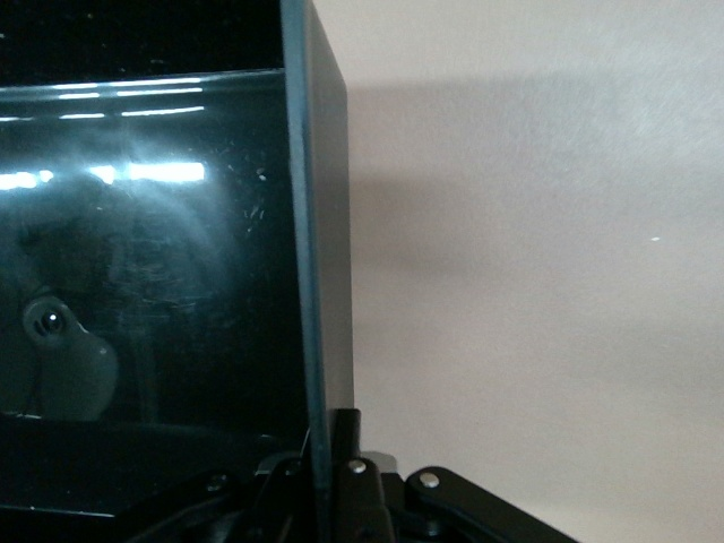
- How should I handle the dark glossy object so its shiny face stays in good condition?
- Hold it gently by its edges and avoid rubbing the glossy face, since it can pick up smudges and scratches.
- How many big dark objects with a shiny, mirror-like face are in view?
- There is one big dark object with a shiny face.
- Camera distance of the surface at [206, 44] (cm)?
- In camera coordinates, the surface at [206, 44] has a depth of 16.2 cm.
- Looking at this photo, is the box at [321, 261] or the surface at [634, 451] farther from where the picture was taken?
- Between the surface at [634, 451] and the box at [321, 261], the one that lies farther from the camera is the surface at [634, 451].
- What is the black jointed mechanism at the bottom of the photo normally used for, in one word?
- Gripping
